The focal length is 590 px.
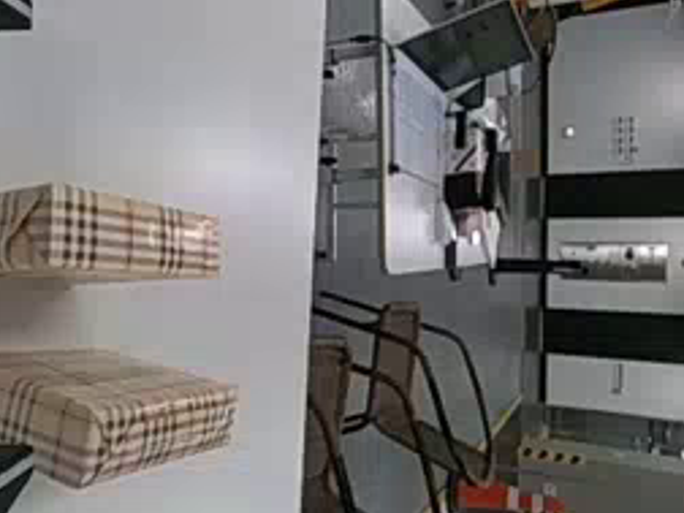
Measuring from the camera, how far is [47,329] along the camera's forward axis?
0.322 meters

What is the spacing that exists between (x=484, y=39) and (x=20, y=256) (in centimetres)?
117.9

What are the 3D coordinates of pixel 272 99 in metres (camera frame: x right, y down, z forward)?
(-0.066, -0.148, 0.543)

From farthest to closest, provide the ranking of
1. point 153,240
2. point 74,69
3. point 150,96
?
point 150,96, point 74,69, point 153,240

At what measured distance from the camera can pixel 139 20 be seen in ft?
1.264

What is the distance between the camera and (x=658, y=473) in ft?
22.763

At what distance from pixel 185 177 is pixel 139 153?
0.164 ft

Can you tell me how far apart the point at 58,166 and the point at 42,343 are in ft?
0.329

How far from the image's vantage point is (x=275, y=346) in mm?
554

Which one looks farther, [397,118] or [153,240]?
[397,118]

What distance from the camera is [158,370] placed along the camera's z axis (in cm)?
31.3

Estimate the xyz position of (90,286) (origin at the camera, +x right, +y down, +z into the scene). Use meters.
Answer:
(-0.152, 0.018, 0.349)

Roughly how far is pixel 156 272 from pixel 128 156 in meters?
0.153

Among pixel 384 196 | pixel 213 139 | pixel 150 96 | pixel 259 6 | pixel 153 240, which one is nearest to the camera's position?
pixel 153 240

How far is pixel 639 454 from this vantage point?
23.941 ft

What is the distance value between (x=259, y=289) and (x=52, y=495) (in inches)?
9.51

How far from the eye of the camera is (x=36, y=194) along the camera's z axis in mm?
206

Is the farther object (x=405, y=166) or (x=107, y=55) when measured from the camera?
(x=405, y=166)

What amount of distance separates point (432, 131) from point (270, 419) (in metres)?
1.003

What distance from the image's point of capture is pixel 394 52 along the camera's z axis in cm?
117.1

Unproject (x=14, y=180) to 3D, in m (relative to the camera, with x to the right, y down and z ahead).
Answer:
(-0.175, -0.041, 0.303)

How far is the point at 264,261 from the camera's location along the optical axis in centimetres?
53.3
